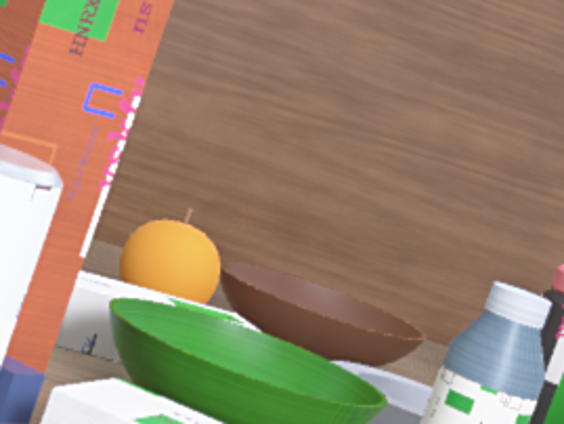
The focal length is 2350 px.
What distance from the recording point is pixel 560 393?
4.755 ft

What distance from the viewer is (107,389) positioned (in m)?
1.04

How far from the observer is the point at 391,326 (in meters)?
1.58

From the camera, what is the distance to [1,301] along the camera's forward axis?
938 mm

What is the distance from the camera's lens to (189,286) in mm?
1452

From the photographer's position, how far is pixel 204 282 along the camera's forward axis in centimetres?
145.8

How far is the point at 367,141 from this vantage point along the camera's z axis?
5.924ft

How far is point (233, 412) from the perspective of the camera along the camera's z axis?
1.13 metres
